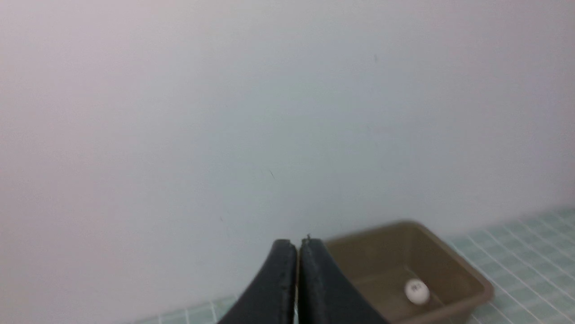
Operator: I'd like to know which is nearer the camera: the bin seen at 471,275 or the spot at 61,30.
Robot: The spot at 61,30.
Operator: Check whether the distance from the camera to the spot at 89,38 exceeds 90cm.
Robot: No.
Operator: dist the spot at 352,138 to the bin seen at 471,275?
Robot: 29.8cm.
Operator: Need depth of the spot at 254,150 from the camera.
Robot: 67.3cm.
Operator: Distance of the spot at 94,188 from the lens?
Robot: 62.0cm.
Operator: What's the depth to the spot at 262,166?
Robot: 69.0cm.
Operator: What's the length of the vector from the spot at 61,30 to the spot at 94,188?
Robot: 23.1cm.
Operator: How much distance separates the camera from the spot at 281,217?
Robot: 75.0cm.
